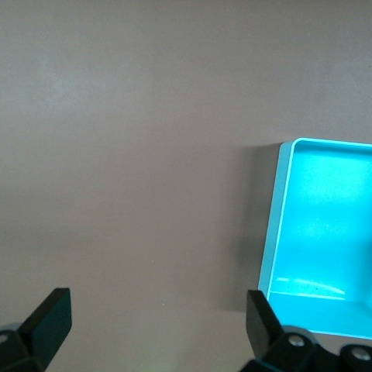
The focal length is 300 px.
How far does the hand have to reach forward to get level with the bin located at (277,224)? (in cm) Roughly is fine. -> 33 cm.
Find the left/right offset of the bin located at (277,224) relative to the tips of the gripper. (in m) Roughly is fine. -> Right: 0.17 m.
